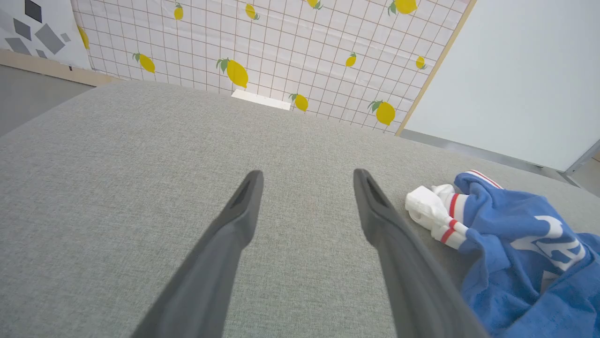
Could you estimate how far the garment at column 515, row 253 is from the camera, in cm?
18.6 cm.
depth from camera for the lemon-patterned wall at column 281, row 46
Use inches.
About 30.5 in.
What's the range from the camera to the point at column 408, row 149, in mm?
The camera is 387 mm from the point at column 408, row 149.
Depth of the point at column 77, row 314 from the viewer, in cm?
The depth is 12.7 cm.
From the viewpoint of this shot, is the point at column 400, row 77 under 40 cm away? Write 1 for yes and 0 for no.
0
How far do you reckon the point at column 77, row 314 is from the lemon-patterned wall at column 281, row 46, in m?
I'd say 0.809 m.
